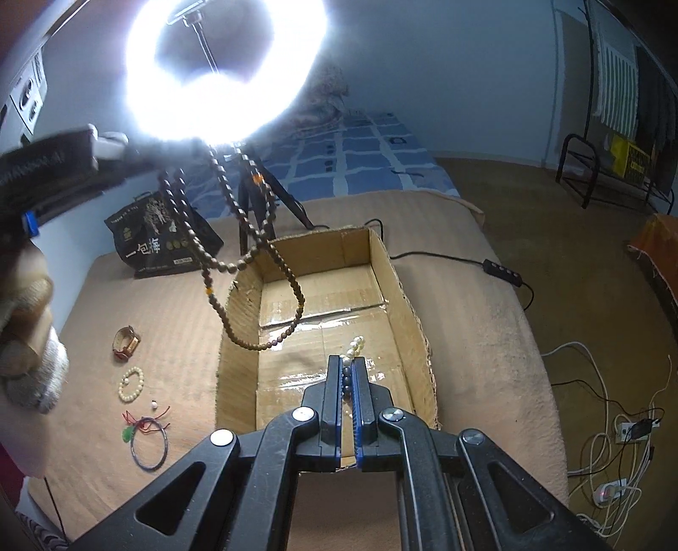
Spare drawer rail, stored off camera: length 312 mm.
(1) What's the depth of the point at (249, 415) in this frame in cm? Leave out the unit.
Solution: 22.7
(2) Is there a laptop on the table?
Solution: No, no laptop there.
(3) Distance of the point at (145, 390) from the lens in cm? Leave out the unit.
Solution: 27.2
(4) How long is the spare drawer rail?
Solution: The spare drawer rail is 312 mm long.
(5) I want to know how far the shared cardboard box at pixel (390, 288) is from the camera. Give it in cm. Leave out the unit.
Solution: 28.5
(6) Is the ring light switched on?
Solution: Yes, the ring light is glowing brightly.
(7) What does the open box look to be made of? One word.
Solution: Cardboard
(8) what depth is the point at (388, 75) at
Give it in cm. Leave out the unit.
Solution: 107.7
